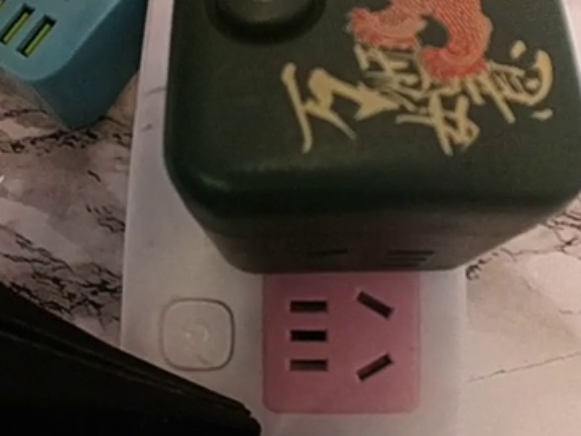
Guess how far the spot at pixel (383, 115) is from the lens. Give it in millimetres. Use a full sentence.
The distance from the camera to the spot at pixel (383, 115) comes out to 65 millimetres.
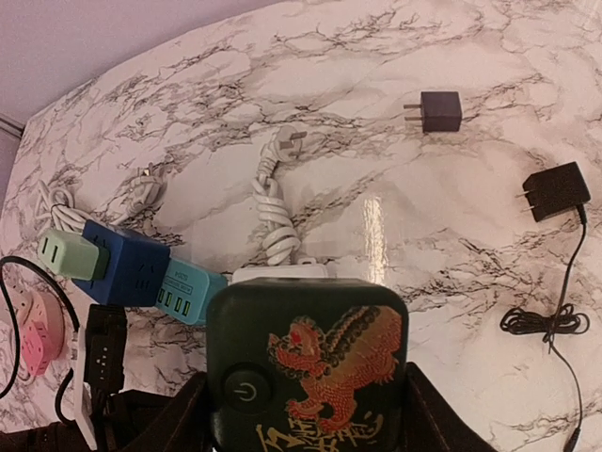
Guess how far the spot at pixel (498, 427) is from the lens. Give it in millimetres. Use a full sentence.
The distance from the camera to the spot at pixel (498, 427) comes out to 184 millimetres.
